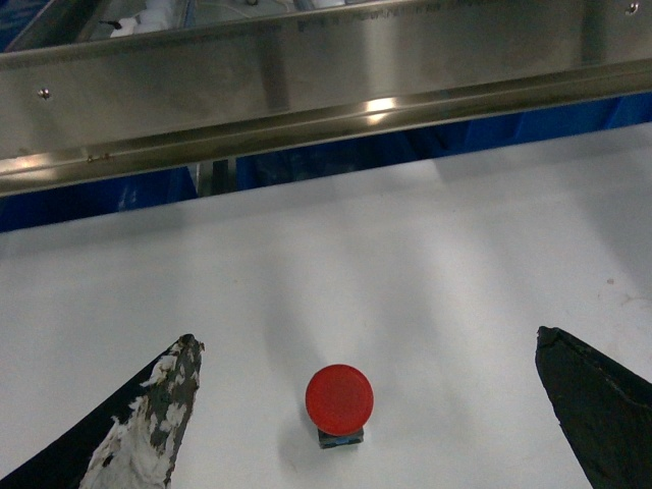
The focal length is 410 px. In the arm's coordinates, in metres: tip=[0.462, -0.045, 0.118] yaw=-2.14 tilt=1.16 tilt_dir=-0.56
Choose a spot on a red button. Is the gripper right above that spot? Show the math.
Red button: pixel (338, 392)
Spot straight below the gripper: (367, 469)
Offset right in the picture ~ -0.014 m
Offset up in the picture ~ 0.029 m
Picture right, in the arm's axes = (cos(yaw), sin(yaw)) = (cos(-2.14), sin(-2.14)) = (-0.539, -0.842)
Picture up, in the arm's axes = (-sin(yaw), cos(yaw)) = (0.842, -0.539)
Move = offset right * picture right + offset up * picture up = -0.014 * (-0.539, -0.842) + 0.029 * (0.842, -0.539) = (0.032, -0.004) m
Target = tip + move = (0.462, -0.045) + (0.032, -0.004) = (0.494, -0.049) m
Distance to move = sqrt(0.032**2 + (-0.004)**2) = 0.032 m
Lined up (within 0.02 m)? 0.032 >= 0.02, so no
